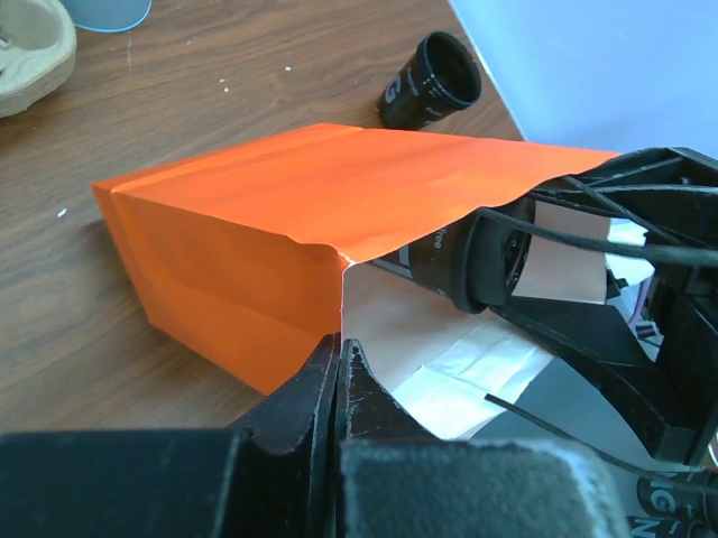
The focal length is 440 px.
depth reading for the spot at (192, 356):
35.9cm
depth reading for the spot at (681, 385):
19.7cm
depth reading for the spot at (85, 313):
32.3cm
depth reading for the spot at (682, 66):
60.0cm
